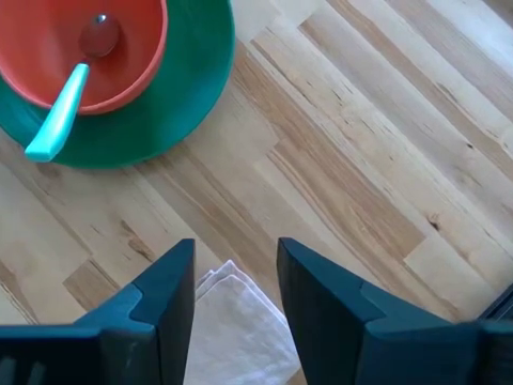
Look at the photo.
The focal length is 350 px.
Distance from the fingertips to the teal spoon handle @ (x=45, y=145): 7.3 inches.
Distance from the fingertips to the round green plate @ (x=117, y=138): 10.8 inches.
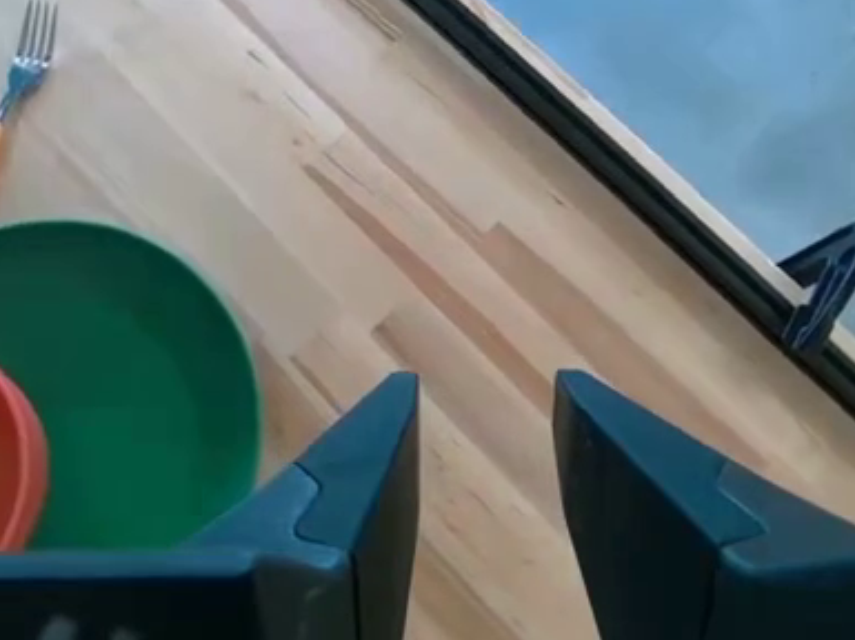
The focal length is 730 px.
Distance from the fingertips to the round green plate @ (x=67, y=298): 16.6 inches.
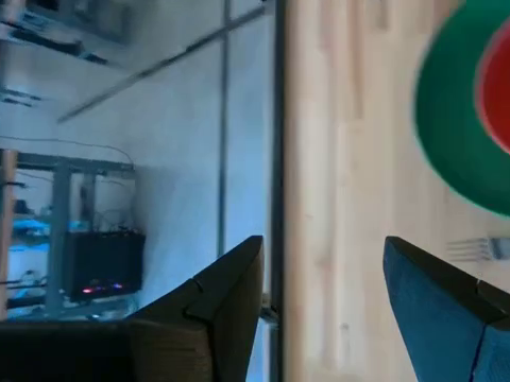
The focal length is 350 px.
Distance from the fingertips to the fork @ (x=486, y=248): 12.4 inches.
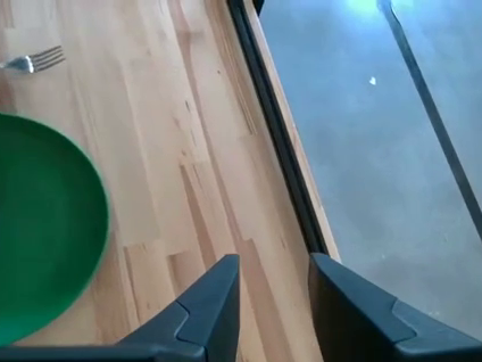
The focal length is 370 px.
Distance from the fingertips to the round green plate @ (x=26, y=277): 15.6 inches.
